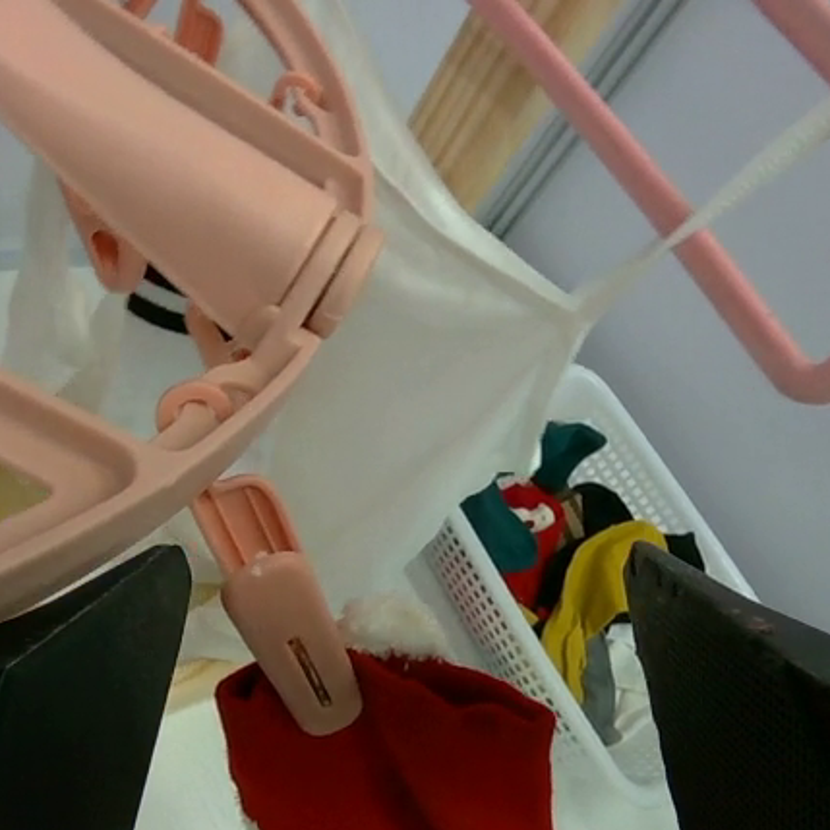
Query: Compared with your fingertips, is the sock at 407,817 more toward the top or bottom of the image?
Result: bottom
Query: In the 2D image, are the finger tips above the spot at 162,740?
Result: yes
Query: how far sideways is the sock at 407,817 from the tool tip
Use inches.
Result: 0.1 in to the right
